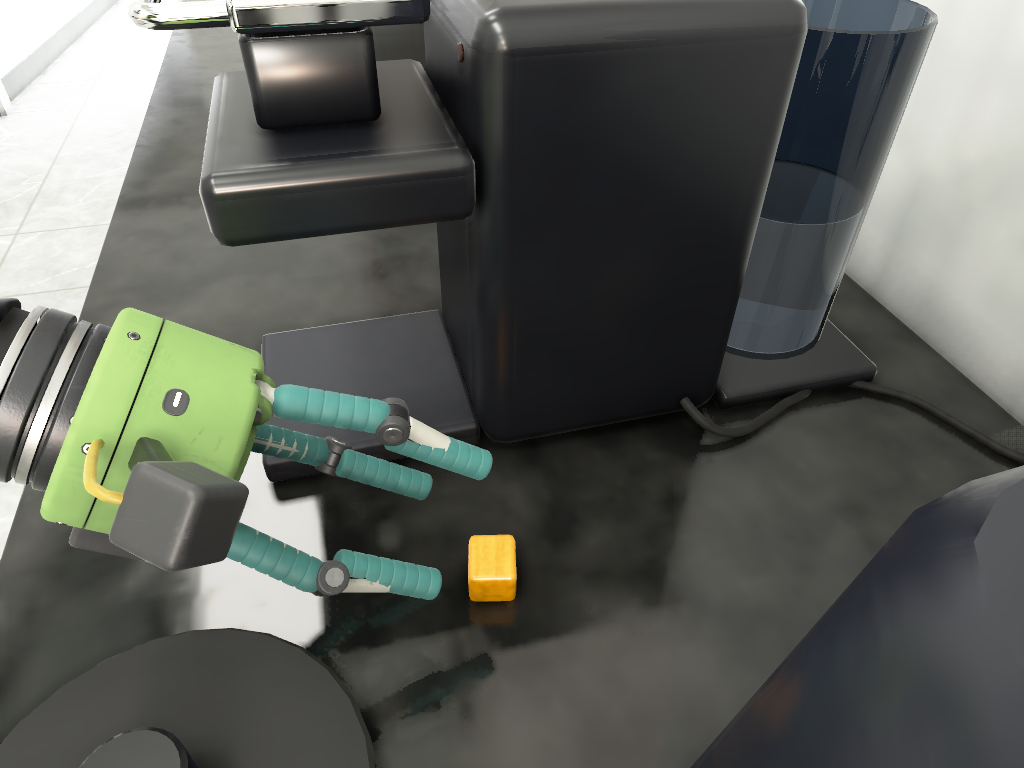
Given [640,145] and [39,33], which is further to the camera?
[39,33]

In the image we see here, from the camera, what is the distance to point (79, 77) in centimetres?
359.1

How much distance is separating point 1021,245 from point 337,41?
1.398 feet

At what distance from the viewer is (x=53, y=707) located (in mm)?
299

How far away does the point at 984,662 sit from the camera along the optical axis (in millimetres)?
119

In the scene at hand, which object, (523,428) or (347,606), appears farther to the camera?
(523,428)

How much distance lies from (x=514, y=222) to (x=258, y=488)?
0.22 meters

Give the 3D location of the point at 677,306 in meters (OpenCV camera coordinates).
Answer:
(0.094, -0.044, 0.405)

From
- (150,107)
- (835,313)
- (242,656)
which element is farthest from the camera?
(150,107)

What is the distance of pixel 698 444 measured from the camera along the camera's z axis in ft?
1.49

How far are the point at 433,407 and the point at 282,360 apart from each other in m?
0.12

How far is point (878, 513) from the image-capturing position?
412 mm

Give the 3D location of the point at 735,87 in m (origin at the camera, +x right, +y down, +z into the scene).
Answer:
(0.103, -0.137, 0.329)

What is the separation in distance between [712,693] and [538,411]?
178mm

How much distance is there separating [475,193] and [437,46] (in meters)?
0.10

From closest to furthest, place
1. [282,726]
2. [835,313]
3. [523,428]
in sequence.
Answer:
[282,726], [523,428], [835,313]

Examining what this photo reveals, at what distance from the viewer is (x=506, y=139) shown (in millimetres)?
317

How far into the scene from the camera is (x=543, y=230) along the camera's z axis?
35.0cm

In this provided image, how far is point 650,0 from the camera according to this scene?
1.007 feet

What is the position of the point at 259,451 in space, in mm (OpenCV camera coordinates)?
(-115, 31, 325)

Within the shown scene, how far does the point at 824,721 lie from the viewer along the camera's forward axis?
0.15 m

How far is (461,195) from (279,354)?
0.22m

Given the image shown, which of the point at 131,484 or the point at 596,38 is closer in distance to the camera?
the point at 131,484
